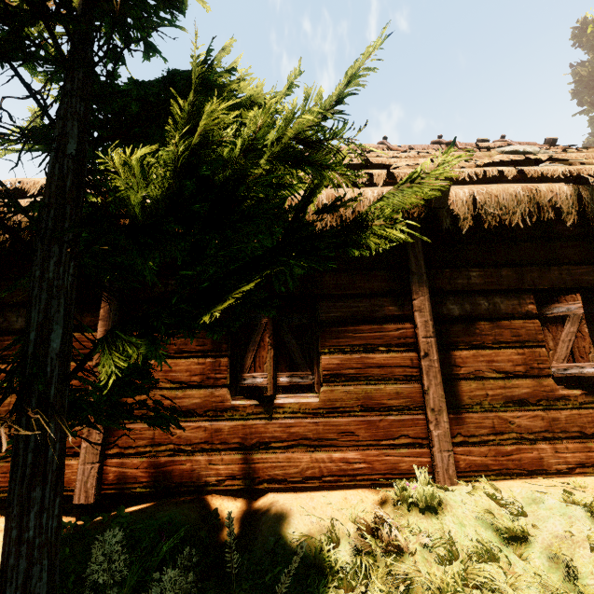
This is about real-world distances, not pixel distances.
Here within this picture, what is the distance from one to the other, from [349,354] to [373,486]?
1.51 m

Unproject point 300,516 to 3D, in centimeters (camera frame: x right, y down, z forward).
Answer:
(4, 216, 294)

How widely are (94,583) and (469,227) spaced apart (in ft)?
17.7

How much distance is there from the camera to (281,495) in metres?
3.28

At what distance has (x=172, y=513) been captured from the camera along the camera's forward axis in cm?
287

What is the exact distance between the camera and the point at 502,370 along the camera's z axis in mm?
3686

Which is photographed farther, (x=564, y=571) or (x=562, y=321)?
(x=562, y=321)

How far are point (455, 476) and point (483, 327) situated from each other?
1.79m

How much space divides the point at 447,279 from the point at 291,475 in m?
3.11

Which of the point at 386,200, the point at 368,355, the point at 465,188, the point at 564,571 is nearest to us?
the point at 386,200

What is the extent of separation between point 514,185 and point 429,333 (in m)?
2.41

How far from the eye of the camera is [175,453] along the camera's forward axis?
11.3 ft

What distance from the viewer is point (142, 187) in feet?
3.79

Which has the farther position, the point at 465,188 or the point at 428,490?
the point at 465,188

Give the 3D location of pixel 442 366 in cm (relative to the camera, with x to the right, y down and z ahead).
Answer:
(181, 87, 370)

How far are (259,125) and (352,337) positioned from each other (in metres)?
3.02

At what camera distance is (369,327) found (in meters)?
3.82

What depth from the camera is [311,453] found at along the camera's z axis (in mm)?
3453

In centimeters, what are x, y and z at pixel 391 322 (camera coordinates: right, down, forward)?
(122, 33, 385)

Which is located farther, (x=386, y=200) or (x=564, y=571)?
(x=564, y=571)

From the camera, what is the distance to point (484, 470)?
3.40 meters

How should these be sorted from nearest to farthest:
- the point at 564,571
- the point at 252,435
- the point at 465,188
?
the point at 564,571, the point at 252,435, the point at 465,188

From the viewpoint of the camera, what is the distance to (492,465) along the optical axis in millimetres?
3414
